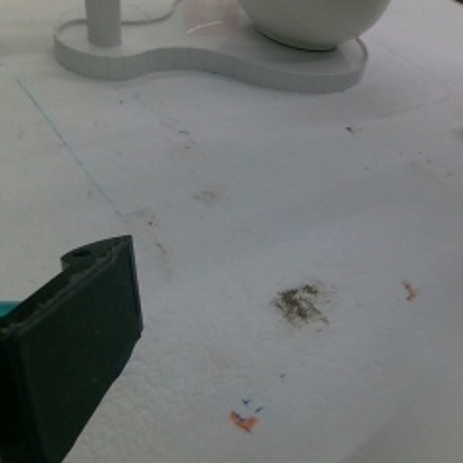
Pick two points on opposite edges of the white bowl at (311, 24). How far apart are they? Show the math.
Physical span ≈ 9.3 cm
Edge pixels: (253, 25), (373, 25)
Span in pixels = 373 − 253 = 120 px
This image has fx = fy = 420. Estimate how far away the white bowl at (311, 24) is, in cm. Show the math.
Depth = focal length × physical span / span in pixels = 420 × 9.3 / 120 = 32.6 cm
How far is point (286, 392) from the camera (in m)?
0.149
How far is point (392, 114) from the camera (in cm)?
32.4
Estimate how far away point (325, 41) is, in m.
0.326
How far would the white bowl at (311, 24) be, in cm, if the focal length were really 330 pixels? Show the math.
Depth = focal length × physical span / span in pixels = 330 × 9.3 / 120 = 25.6 cm
